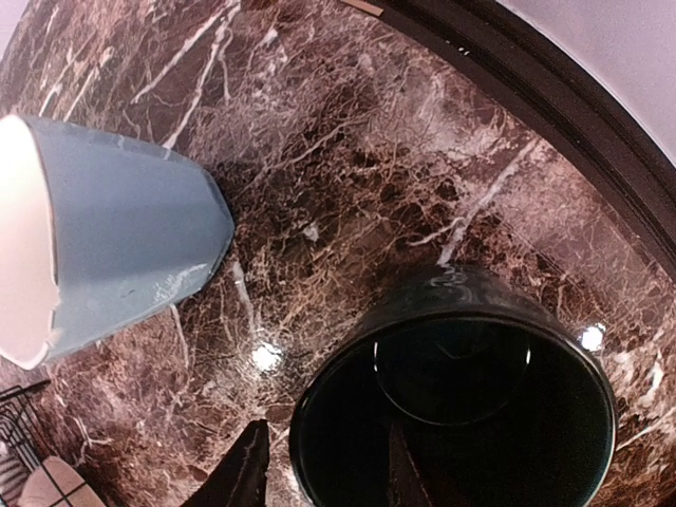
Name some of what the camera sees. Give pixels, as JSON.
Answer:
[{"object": "dark-teal mug", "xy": [549, 360]}]

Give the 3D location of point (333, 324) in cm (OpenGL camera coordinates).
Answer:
(0.2, -3.4, -17.3)

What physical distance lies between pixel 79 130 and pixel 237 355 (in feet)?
0.459

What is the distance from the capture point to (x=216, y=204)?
0.522ft

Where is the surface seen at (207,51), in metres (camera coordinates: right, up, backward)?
(-0.068, 0.115, -0.175)

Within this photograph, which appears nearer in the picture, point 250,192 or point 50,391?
point 250,192

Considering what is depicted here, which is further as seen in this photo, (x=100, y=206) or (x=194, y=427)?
(x=194, y=427)

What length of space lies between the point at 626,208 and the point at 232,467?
0.596 ft

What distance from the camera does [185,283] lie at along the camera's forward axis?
14.5 centimetres

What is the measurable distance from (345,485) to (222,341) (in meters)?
0.116

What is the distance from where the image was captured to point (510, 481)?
0.335ft

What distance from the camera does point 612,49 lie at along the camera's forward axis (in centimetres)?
11.9

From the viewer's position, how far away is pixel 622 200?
0.416 feet

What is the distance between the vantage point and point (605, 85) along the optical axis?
12.2cm

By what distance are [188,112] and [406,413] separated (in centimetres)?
19.3

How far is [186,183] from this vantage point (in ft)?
0.453

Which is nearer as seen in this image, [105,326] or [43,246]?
[43,246]

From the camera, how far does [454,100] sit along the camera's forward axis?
14.5cm
